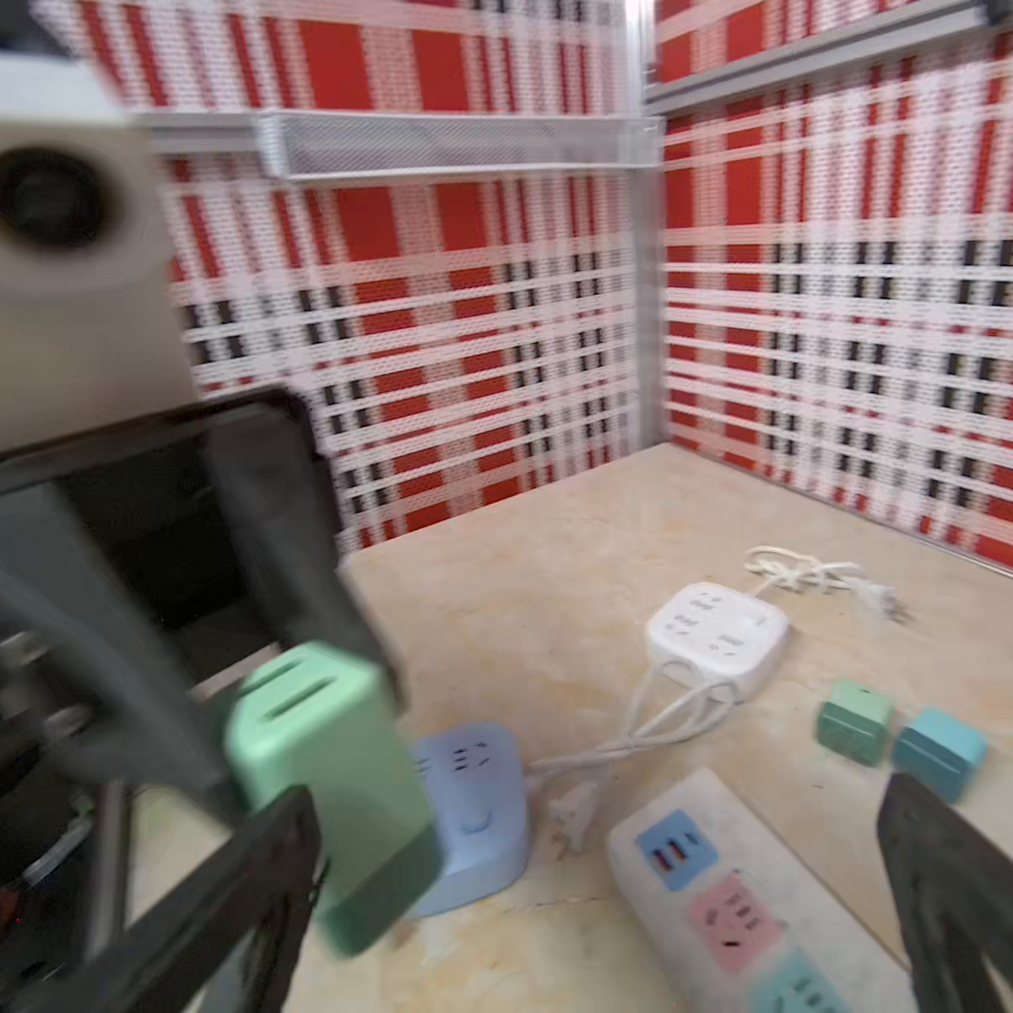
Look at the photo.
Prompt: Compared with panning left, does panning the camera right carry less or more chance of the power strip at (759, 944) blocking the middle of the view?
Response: More.

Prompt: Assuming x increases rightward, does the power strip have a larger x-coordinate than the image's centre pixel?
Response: Yes.

